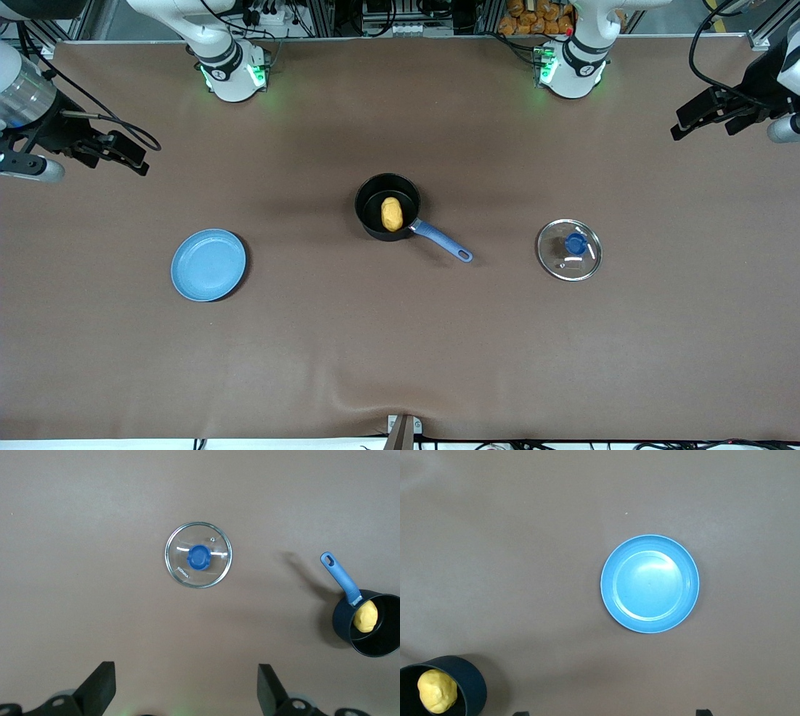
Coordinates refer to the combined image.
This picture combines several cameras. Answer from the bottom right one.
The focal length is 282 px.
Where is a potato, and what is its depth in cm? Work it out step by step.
Pixel: (437, 690)
Opposite edges: (420, 675), (451, 706)
Span in the image = sqrt((451 - 420)^2 + (706 - 675)^2) = 44 px
Actual span ≈ 8.8 cm
Depth = focal length * actual span / span in the image = 282 * 8.8 / 44 = 56.4 cm
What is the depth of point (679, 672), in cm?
60.6
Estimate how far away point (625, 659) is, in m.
0.606
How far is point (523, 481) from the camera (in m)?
0.568
